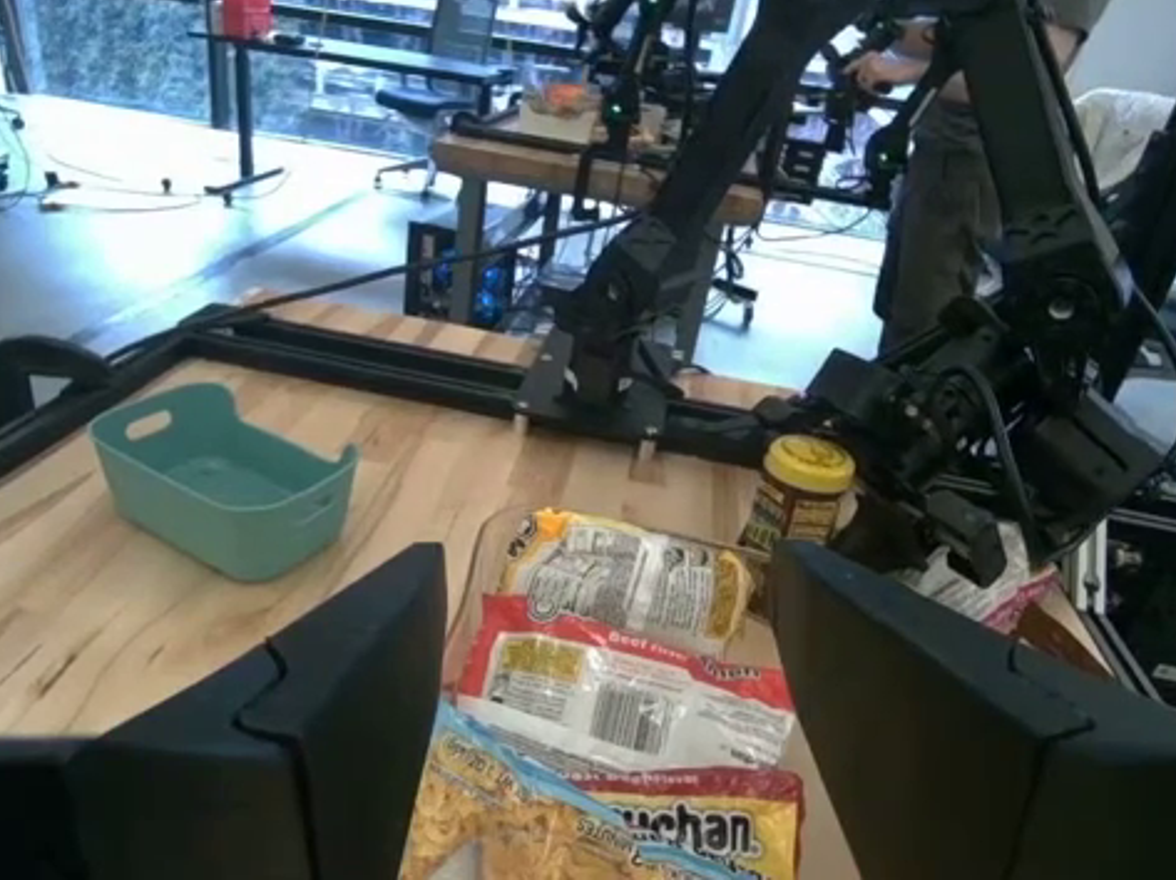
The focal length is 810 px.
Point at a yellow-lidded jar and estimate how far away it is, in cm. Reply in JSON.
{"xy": [801, 498], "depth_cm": 48.7}
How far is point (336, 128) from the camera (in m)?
4.600
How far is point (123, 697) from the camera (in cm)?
38.7
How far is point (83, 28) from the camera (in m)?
4.591
